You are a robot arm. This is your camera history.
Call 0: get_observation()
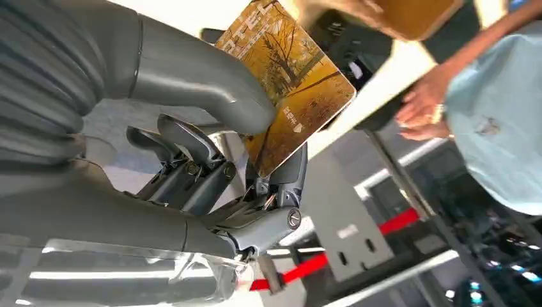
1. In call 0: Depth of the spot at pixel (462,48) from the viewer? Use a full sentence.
The distance from the camera to the spot at pixel (462,48) is 47.8 centimeters.
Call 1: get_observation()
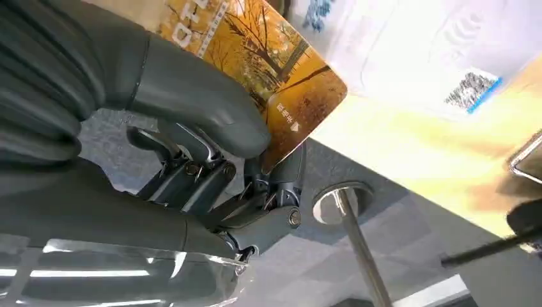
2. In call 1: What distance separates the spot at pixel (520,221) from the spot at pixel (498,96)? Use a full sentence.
The direct distance between the spot at pixel (520,221) and the spot at pixel (498,96) works out to 14.8 centimeters.
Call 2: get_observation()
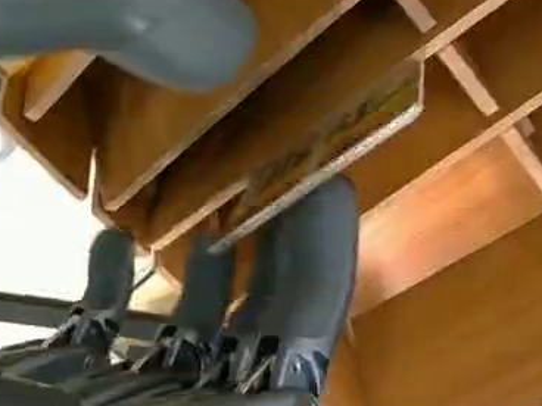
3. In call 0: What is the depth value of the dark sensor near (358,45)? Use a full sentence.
The depth of the dark sensor near (358,45) is 31.0 centimeters.
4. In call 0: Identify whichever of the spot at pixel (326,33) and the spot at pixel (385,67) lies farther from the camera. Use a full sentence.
Ranking the spot at pixel (326,33) and the spot at pixel (385,67) by depth, the farther comes out as the spot at pixel (385,67).
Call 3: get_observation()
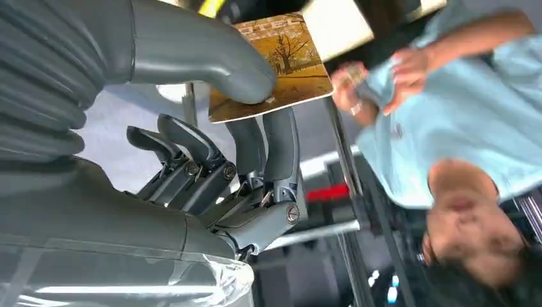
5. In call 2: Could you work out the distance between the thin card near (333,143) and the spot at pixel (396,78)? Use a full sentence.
The estimated distance from the spot at pixel (396,78) to the thin card near (333,143) is 2.1 centimeters.
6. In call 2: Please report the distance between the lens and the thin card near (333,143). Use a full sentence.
The thin card near (333,143) lies at roughly 15.9 centimeters from the camera.
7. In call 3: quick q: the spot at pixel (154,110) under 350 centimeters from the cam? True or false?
true
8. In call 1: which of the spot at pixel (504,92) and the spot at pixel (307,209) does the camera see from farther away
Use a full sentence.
Of the spot at pixel (504,92) and the spot at pixel (307,209), the more remote from the camera is the spot at pixel (307,209).
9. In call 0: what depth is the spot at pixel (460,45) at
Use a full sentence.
Relative to the camera, the spot at pixel (460,45) sits at a depth of 47.4 centimeters.
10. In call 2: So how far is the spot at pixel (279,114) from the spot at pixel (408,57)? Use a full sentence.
A straight line from the spot at pixel (279,114) to the spot at pixel (408,57) would be 4.2 centimeters long.
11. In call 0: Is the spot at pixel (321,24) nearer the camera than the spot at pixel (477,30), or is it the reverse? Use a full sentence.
When the spot at pixel (321,24) and the spot at pixel (477,30) are compared by distance to the camera, the closer is the spot at pixel (321,24).
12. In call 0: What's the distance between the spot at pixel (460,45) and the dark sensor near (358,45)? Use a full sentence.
The direct distance between the spot at pixel (460,45) and the dark sensor near (358,45) works out to 28.9 centimeters.
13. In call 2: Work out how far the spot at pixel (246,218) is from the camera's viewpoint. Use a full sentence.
The estimated depth of the spot at pixel (246,218) from the camera is 16.7 centimeters.
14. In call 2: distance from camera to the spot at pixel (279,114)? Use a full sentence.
The distance between the lens and the spot at pixel (279,114) is 18.1 centimeters.
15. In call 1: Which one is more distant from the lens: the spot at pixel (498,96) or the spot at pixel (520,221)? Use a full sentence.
Of the spot at pixel (498,96) and the spot at pixel (520,221), the more distant from the viewpoint is the spot at pixel (520,221).
